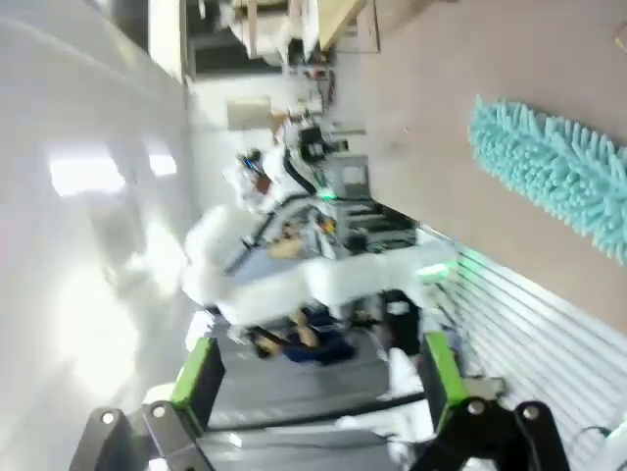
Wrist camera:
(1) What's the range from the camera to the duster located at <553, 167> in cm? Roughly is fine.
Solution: 34
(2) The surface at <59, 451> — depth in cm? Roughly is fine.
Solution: 141
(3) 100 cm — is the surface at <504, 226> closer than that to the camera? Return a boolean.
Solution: True
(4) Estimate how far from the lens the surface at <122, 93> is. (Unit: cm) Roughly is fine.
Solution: 296
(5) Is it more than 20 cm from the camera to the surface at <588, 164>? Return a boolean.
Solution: True
